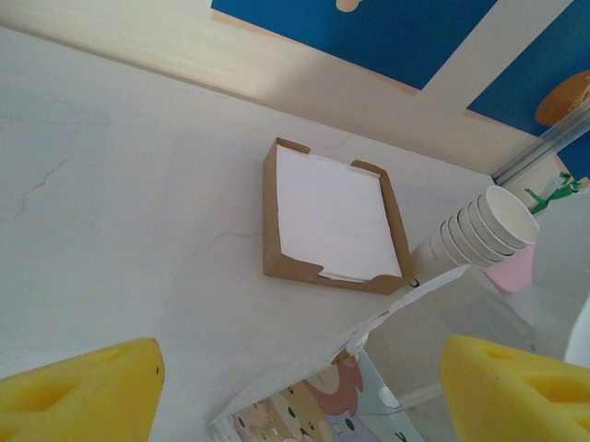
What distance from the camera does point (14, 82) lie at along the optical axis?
18.35 inches

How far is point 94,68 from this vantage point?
1.766ft

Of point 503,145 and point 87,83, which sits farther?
point 503,145

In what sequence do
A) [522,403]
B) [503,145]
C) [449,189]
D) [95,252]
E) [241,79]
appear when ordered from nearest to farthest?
[522,403] → [95,252] → [241,79] → [449,189] → [503,145]

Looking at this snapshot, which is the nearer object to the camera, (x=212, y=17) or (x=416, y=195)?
(x=212, y=17)

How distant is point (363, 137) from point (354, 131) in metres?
0.026

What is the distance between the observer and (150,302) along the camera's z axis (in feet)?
1.276

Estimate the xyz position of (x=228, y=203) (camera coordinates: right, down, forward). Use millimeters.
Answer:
(-94, -25, 509)

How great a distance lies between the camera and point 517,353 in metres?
0.079

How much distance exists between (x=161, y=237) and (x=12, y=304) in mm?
156

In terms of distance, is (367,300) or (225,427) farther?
(367,300)

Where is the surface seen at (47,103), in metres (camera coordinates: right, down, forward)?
(-0.325, -0.154, 0.470)

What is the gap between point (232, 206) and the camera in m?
0.510

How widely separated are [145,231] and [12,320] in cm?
15.2

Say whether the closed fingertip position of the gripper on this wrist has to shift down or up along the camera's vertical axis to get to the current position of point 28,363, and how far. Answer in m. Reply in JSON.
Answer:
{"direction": "down", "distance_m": 0.091}

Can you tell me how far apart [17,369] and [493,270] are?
2.037 ft

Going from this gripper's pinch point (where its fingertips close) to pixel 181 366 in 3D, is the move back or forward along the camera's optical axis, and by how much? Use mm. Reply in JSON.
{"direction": "forward", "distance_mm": 274}

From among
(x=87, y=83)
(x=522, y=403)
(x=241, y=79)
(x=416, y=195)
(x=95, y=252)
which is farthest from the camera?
(x=416, y=195)

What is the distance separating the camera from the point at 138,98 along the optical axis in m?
0.543

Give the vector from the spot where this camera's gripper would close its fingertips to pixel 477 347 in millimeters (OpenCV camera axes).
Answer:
(40, -6, -12)

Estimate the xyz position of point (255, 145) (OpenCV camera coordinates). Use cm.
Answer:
(-6.6, -12.3, 59.9)

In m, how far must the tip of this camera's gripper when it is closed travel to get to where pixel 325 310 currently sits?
0.399

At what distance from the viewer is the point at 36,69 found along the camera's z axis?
492 millimetres

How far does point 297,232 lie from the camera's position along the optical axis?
1.560 ft

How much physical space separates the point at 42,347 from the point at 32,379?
1.059 feet

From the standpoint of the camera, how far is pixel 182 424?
0.340 m

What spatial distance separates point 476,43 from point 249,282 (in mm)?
572
